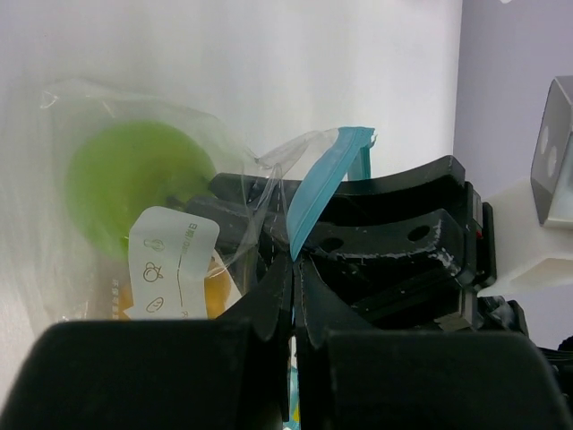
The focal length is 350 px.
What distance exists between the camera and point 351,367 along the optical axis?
3.1 cm

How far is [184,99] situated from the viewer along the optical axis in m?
0.25

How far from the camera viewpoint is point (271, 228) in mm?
145

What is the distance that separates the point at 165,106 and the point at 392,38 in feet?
1.03

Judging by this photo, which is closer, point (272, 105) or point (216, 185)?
point (216, 185)

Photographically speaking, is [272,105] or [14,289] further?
[272,105]

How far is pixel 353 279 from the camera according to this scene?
0.13 metres

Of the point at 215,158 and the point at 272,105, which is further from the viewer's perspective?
the point at 272,105

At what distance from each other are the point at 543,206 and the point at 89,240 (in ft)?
0.76

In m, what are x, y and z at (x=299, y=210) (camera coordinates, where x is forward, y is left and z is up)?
(0.138, -0.003, 0.002)

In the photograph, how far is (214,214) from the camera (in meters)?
0.16

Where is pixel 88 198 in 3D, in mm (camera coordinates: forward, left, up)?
(211, 123, 10)

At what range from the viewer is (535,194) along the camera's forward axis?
4.99 inches

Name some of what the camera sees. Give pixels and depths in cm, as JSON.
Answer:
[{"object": "zip-top bag", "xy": [224, 143], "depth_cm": 27.4}, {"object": "lime-green ball", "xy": [134, 184], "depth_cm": 22.5}, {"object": "light blue zip strip", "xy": [318, 184], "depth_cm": 14.0}, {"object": "white label", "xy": [175, 264], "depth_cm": 16.9}]

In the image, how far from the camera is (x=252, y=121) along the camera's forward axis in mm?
291

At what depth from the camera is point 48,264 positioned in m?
0.20

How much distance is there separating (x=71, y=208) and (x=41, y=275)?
4.2cm

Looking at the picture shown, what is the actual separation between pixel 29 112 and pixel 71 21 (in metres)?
0.06
